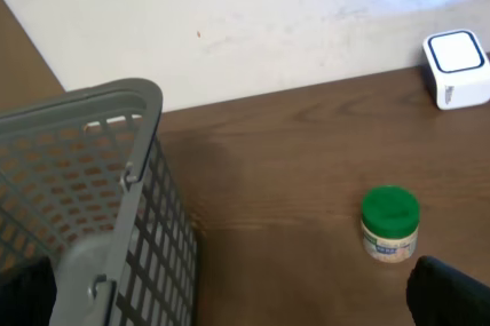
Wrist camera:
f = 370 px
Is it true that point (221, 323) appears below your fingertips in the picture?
yes
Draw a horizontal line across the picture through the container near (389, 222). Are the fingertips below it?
yes
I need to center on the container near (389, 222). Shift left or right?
right
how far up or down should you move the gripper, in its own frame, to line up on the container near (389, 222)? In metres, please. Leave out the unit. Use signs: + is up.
-0.20
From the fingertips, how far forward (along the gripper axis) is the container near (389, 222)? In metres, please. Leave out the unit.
0.28
